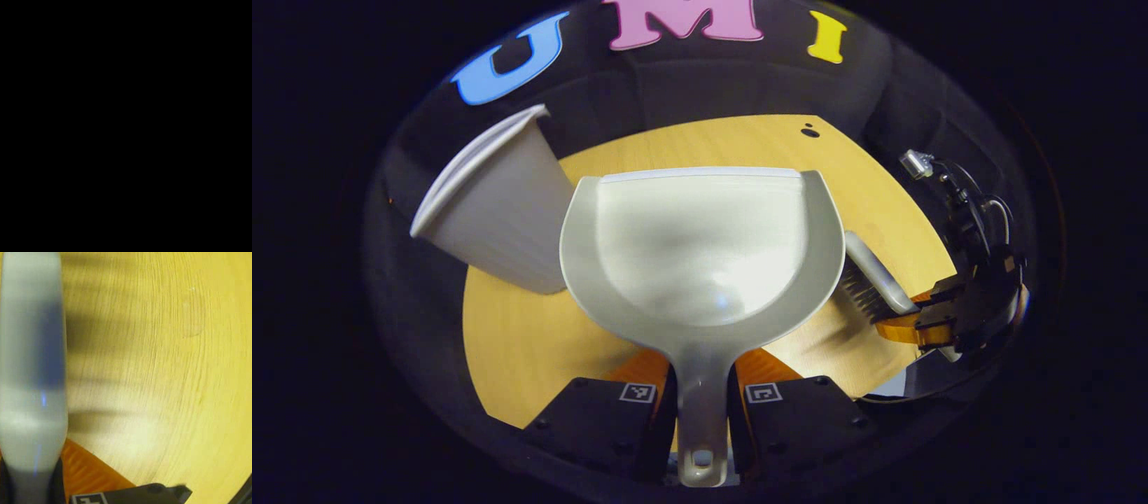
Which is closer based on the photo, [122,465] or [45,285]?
[45,285]

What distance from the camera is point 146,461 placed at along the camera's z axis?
20.2 cm

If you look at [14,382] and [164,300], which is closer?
[14,382]

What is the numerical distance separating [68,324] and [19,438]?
0.122 metres

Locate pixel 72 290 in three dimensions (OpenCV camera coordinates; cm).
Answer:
(-4.4, -8.9, 18.0)

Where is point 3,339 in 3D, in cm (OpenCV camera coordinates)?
(-5.8, -2.1, 9.2)

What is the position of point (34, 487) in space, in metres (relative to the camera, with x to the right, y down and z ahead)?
(-0.040, 0.068, 0.098)

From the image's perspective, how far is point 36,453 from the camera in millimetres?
98

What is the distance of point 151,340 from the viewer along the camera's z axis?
200mm

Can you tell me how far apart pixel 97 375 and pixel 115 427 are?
2.14 inches

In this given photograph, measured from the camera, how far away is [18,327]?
0.093m

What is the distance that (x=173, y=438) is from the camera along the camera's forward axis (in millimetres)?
209

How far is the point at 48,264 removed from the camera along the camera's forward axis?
0.101 metres

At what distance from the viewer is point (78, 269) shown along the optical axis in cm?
18.2

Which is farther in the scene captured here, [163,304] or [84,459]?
[163,304]

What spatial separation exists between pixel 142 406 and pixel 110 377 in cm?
4.3

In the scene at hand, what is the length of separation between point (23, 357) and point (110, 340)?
0.105 m

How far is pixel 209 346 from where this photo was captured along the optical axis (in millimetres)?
217

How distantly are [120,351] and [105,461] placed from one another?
0.113 m

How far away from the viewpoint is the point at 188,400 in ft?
0.692
